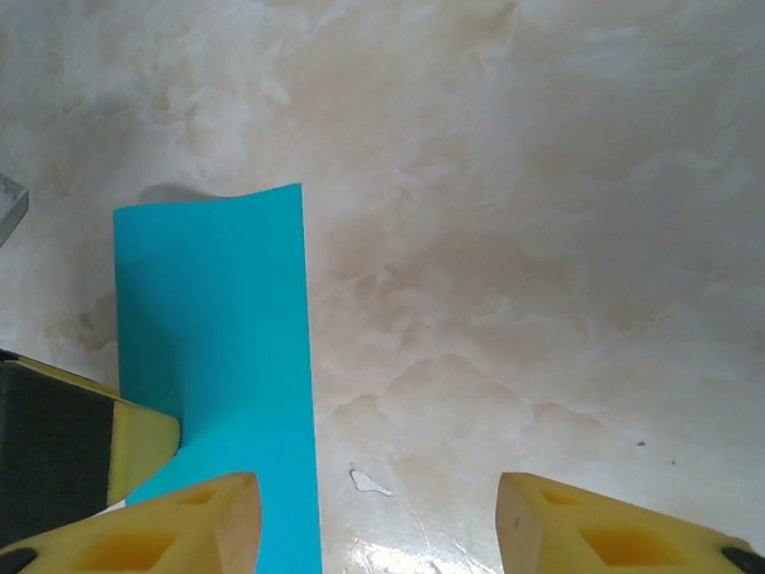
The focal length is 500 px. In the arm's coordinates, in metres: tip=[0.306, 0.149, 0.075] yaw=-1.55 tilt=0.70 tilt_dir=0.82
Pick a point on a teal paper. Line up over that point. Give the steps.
Teal paper: at (212, 273)
Going straight down, the gripper lands at: (492, 430)
Gap right in the image ≈ -0.117 m
Gap up in the image ≈ 0.053 m
Image right, in the arm's axes = (cos(yaw), sin(yaw)) = (cos(-1.55), sin(-1.55)) = (0.021, -1.000)
Image up, in the arm's axes = (-sin(yaw), cos(yaw)) = (1.000, 0.021)
Move = gap right × image right + gap up × image up = -0.117 × (0.021, -1.000) + 0.053 × (1.000, 0.021) = (0.051, 0.118) m
Target = tip + move = (0.306, 0.149) + (0.051, 0.118) = (0.357, 0.267) m
Length of the move = √(0.051² + 0.118²) = 0.129 m
Lined up already (within 0.02 m)? 0.129 ≥ 0.02, so no
